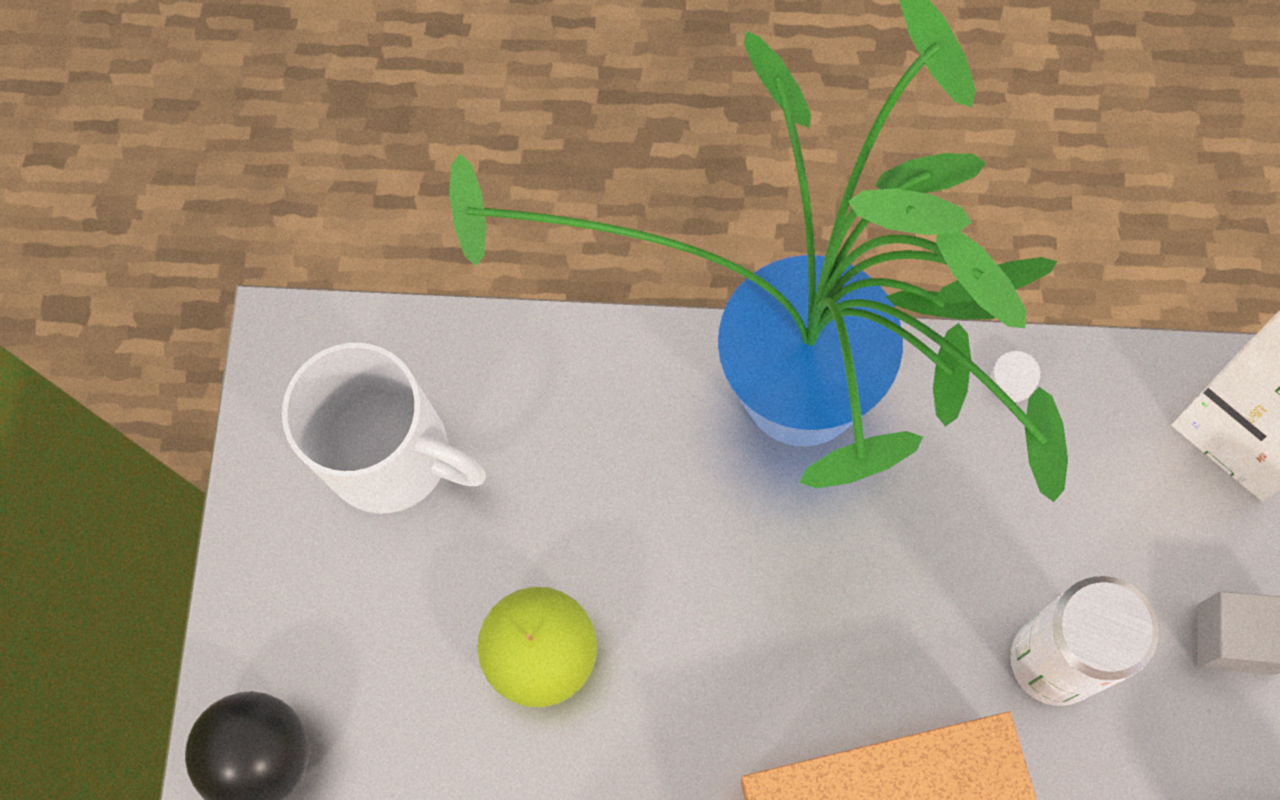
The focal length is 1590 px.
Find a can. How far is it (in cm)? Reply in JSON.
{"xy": [1085, 641], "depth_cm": 80.0}
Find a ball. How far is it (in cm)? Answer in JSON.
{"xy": [247, 749], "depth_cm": 87.3}
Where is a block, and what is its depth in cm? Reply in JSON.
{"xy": [1239, 633], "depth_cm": 88.3}
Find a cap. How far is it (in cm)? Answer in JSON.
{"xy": [1016, 375], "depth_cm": 96.3}
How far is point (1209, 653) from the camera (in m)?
0.902
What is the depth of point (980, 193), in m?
1.993
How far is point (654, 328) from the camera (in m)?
1.002
